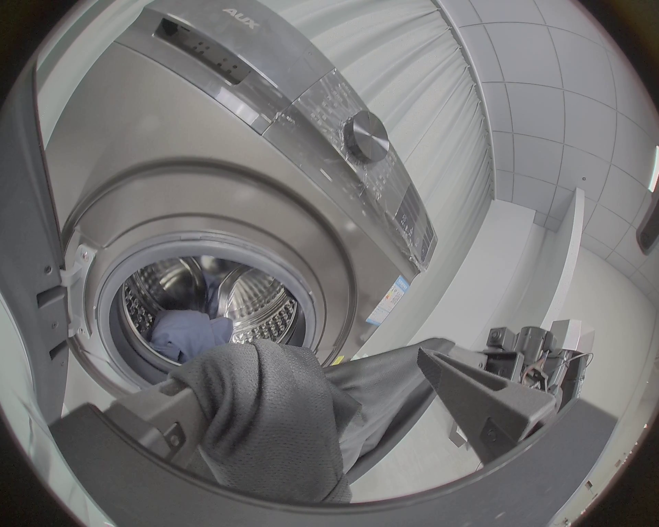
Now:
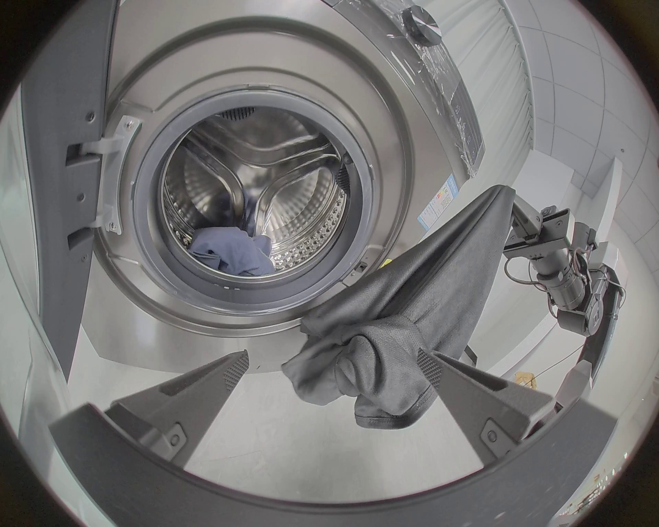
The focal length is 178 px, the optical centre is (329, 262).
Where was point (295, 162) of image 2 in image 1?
hidden
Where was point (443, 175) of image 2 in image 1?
[391, 279]
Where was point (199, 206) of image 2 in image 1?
[164, 281]
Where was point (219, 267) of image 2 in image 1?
[179, 358]
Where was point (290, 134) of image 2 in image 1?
hidden
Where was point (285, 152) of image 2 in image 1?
hidden
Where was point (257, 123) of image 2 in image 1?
hidden
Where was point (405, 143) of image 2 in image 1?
[345, 265]
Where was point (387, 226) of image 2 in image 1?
[334, 332]
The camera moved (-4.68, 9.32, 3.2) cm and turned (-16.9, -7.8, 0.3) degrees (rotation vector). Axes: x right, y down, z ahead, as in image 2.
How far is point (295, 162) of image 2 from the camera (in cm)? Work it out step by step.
Match in image 1: hidden, so can't triangulate
Depth by eye ≈ 42.4 cm
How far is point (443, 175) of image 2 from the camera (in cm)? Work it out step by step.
Match in image 1: (391, 279)
Lens distortion: too large to triangulate
Depth by eye ≈ 25.8 cm
